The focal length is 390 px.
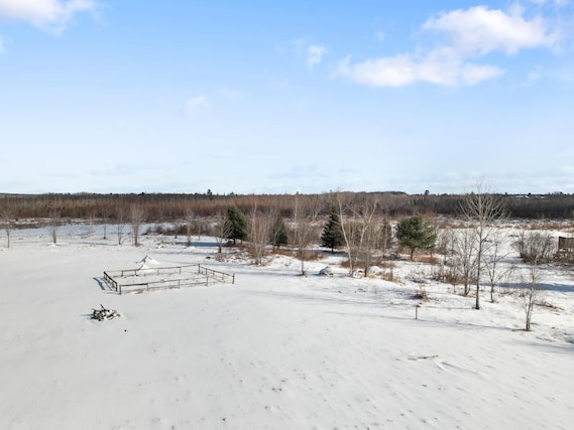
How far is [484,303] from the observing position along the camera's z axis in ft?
94.7

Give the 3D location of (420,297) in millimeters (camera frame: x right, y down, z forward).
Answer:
(10114, 6296, 29892)

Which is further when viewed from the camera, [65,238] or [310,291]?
[65,238]

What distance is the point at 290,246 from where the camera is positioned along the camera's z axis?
61.7 meters

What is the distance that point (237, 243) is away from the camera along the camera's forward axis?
217ft

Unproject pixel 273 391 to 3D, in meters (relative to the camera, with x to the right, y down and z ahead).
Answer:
(-0.47, 6.32, 13.98)

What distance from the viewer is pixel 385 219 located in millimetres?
57314

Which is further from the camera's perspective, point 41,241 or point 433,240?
point 41,241

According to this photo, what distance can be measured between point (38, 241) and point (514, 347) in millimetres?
75223

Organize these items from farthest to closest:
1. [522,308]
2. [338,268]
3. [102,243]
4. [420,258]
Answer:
[102,243] > [420,258] > [338,268] > [522,308]

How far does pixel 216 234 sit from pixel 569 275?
45.7 metres

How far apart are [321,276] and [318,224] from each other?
124 ft

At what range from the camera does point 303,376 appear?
601 inches

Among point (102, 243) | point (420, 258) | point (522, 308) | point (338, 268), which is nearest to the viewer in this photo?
point (522, 308)

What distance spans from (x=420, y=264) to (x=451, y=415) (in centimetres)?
3634

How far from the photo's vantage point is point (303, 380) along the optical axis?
48.9 ft

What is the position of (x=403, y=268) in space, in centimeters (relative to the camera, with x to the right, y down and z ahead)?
(1311, 606, 4444)

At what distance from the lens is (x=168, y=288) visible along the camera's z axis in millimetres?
32181

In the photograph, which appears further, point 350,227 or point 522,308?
point 350,227

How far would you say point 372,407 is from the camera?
12.9 meters

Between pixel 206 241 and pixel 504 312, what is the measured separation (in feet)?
170

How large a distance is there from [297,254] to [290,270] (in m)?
10.8

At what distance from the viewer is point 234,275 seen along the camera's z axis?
37.2 meters
